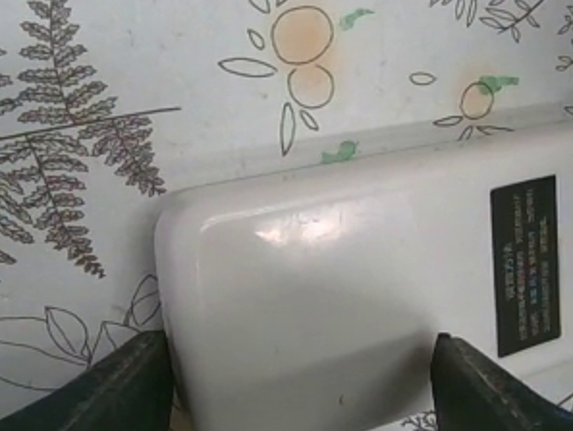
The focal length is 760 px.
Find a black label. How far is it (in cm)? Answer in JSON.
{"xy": [523, 207], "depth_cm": 15.4}
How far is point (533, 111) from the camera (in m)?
0.171
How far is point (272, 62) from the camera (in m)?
0.146
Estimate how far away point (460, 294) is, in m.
0.152
